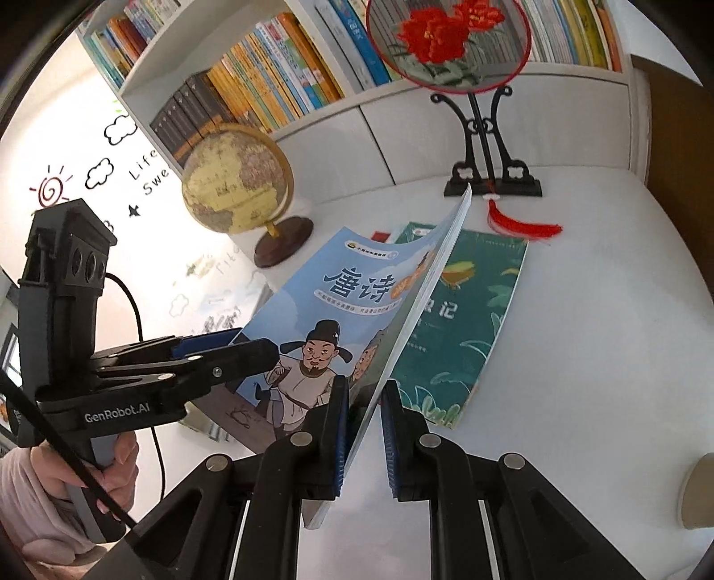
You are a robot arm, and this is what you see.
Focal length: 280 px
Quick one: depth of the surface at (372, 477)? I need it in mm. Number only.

209

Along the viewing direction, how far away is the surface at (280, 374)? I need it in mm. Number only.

184

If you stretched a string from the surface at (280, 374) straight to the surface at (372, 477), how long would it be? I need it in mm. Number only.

121

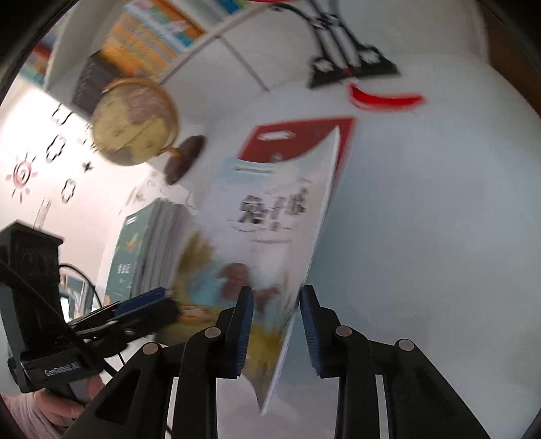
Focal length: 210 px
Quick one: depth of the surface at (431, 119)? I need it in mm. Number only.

150

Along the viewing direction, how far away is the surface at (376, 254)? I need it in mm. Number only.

147

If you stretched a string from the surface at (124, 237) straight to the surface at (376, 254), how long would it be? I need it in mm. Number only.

432

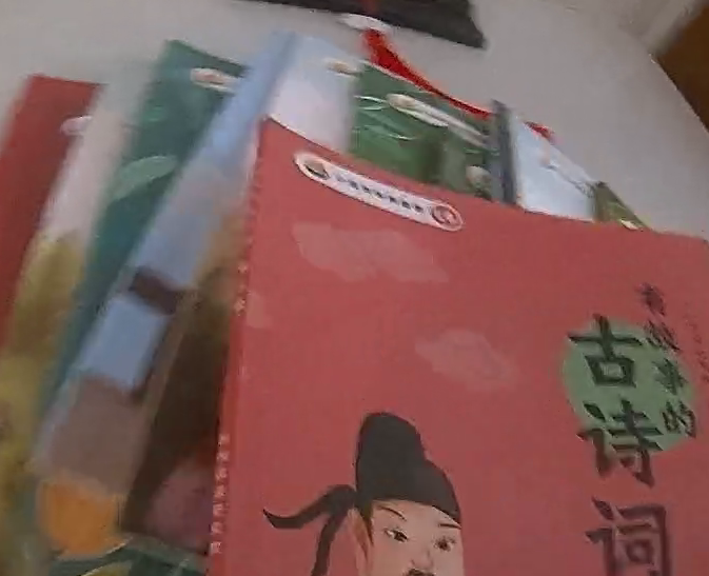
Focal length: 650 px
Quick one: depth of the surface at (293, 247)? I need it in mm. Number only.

159

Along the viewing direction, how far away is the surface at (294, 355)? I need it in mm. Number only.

141

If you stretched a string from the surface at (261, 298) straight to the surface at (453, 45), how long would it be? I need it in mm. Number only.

292

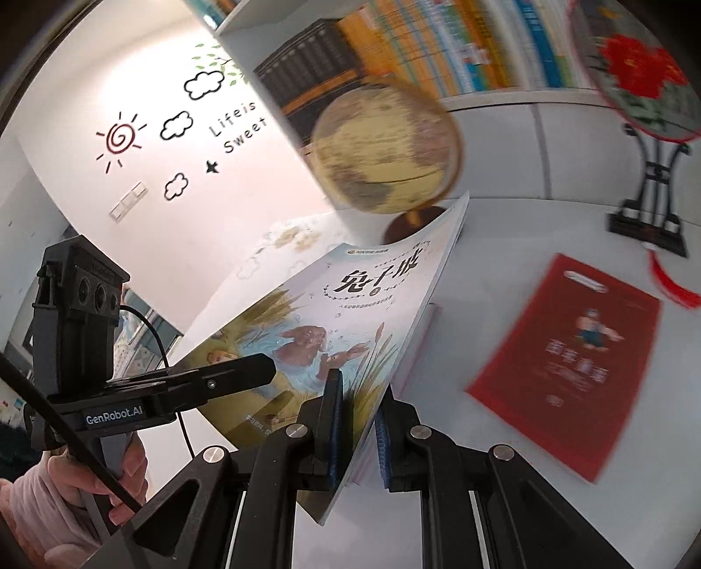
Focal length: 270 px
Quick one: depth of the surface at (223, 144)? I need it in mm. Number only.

1321

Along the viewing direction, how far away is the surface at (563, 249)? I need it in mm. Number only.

280

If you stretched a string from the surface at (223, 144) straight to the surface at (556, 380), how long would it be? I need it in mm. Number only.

1885

